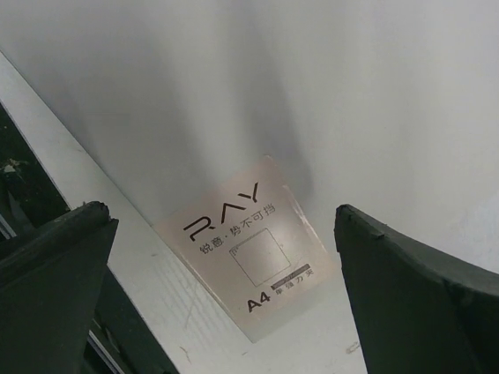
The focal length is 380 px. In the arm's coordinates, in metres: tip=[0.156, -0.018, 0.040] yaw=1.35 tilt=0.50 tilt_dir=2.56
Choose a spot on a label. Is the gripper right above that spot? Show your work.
Label: pixel (242, 239)
Where the gripper would land: (210, 174)
Error right in the image ≈ 0.016 m
Error up in the image ≈ -0.039 m
Image right, in the arm's axes = (cos(yaw), sin(yaw)) = (cos(1.35), sin(1.35)) = (0.219, 0.976)
Image up, in the arm's axes = (-sin(yaw), cos(yaw)) = (-0.976, 0.219)
Move = error right · image right + error up · image up = 0.016 · (0.219, 0.976) + (-0.039) · (-0.976, 0.219) = (0.042, 0.007) m
New position = tip + move = (0.156, -0.018) + (0.042, 0.007) = (0.198, -0.011) m
Length of the move = √(0.042² + 0.007²) = 0.043 m
Lined up (within 0.02 m)? 0.043 ≥ 0.02, so no
